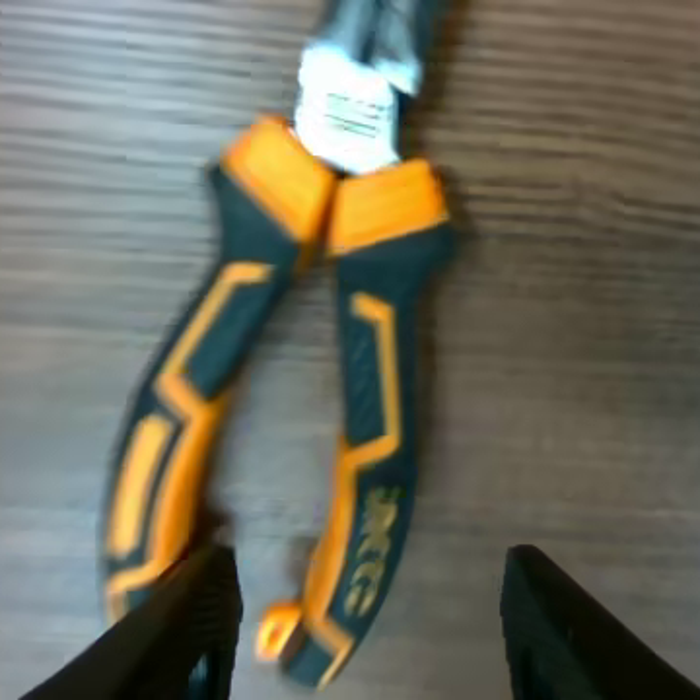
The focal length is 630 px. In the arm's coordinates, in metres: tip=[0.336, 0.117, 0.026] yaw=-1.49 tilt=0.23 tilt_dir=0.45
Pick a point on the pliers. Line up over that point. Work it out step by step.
Pliers: at (372, 399)
Going straight down, the gripper lands at: (380, 518)
Gap right in the picture ≈ -0.001 m
Gap up in the picture ≈ 0.022 m
Picture right, in the arm's axes = (cos(yaw), sin(yaw)) = (cos(-1.49), sin(-1.49)) = (0.081, -0.997)
Picture up, in the arm's axes = (-sin(yaw), cos(yaw)) = (0.997, 0.081)
Move = gap right × picture right + gap up × picture up = -0.001 × (0.081, -0.997) + 0.022 × (0.997, 0.081) = (0.022, 0.003) m
Target = tip + move = (0.336, 0.117) + (0.022, 0.003) = (0.358, 0.120) m
Length of the move = √(0.022² + 0.003²) = 0.022 m
Lined up to begin with (within 0.02 m)? 0.022 ≥ 0.02, so no
